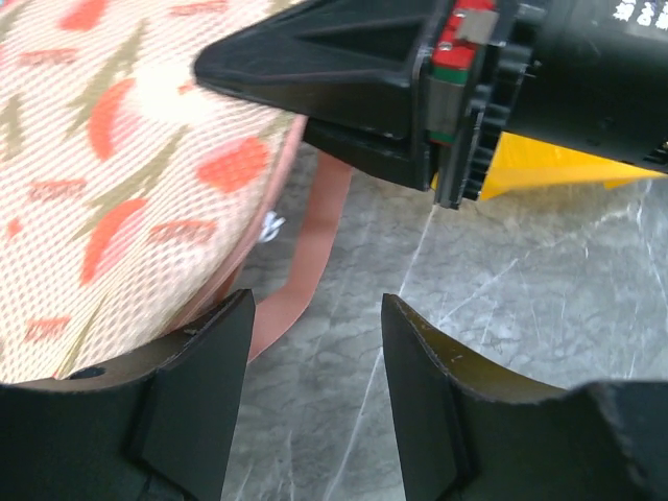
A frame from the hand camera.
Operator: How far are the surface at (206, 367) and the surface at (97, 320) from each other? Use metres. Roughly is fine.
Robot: 0.04 metres
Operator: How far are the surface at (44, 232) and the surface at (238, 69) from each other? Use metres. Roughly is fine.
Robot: 0.08 metres
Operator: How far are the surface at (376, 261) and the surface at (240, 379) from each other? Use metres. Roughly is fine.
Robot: 0.15 metres
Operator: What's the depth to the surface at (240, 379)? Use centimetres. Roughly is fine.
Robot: 13 centimetres
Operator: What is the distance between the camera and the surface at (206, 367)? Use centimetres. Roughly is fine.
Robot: 10 centimetres
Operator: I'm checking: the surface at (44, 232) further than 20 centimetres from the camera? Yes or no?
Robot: no
